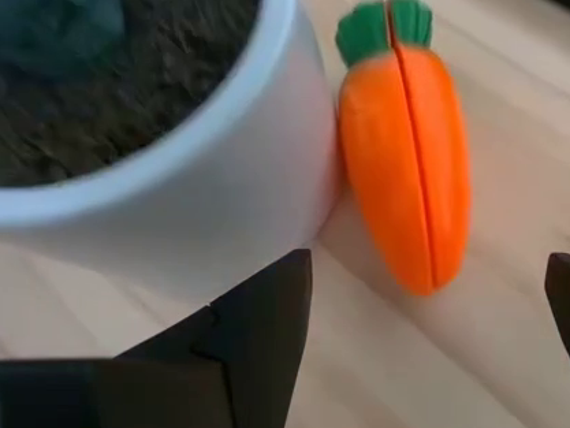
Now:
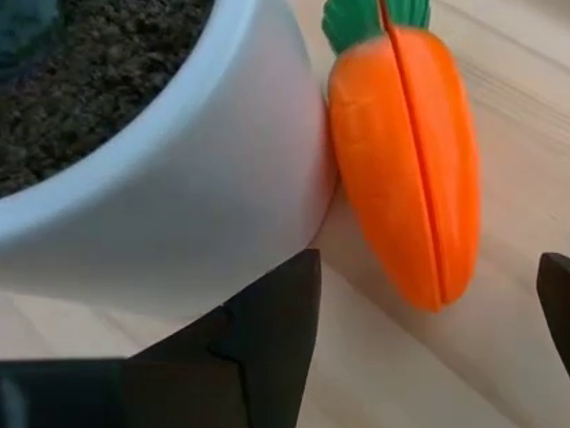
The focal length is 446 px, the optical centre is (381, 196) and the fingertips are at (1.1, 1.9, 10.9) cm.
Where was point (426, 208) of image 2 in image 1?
[423, 206]
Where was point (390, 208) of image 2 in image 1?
[391, 206]
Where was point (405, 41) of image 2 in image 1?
[409, 58]
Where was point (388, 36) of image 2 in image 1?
[395, 53]
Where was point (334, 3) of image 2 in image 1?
[348, 22]
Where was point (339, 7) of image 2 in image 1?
[353, 26]
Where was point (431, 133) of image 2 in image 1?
[429, 141]
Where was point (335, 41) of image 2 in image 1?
[347, 55]
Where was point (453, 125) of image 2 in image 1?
[449, 135]
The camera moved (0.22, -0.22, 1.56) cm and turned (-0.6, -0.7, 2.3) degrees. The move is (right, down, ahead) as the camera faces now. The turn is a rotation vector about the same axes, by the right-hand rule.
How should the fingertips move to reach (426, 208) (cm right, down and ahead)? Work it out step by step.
Same point in image 1: (423, 206)
Lens distortion: small
With the camera's turn undone = (423, 206) rotated by (0.6, 0.7, -2.3) degrees = (429, 200)
Parallax in y = 200 − 208 = -8 px, too small to triangulate
Estimated depth ≈ 10.0 cm
Right of the camera = (x − centre x) × depth / focal length = (426 − 381) × 10.0 / 446 = 1.0 cm
Down from the camera = (y − centre y) × depth / focal length = (208 − 196) × 10.0 / 446 = 0.3 cm
Offset = (right, down, depth) − fingertips = (1.0, 0.3, 10.0) − (1.1, 1.9, 10.9) = (-0.1, -1.6, -0.9) cm
Between the fingers? no
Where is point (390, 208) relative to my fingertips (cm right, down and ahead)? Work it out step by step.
Same point in image 1: (391, 206)
Lens distortion: small
With the camera's turn undone = (391, 206) rotated by (0.6, 0.7, -2.3) degrees = (397, 201)
Parallax in x = 397 − 390 = 7 px, too small to triangulate
Estimated depth ≈ 10.3 cm
Right of the camera = (x − centre x) × depth / focal length = (390 − 381) × 10.3 / 446 = 0.2 cm
Down from the camera = (y − centre y) × depth / focal length = (208 − 196) × 10.3 / 446 = 0.3 cm
Offset = (right, down, depth) − fingertips = (0.2, 0.3, 10.3) − (1.1, 1.9, 10.9) = (-0.9, -1.6, -0.6) cm
Between the fingers? maybe
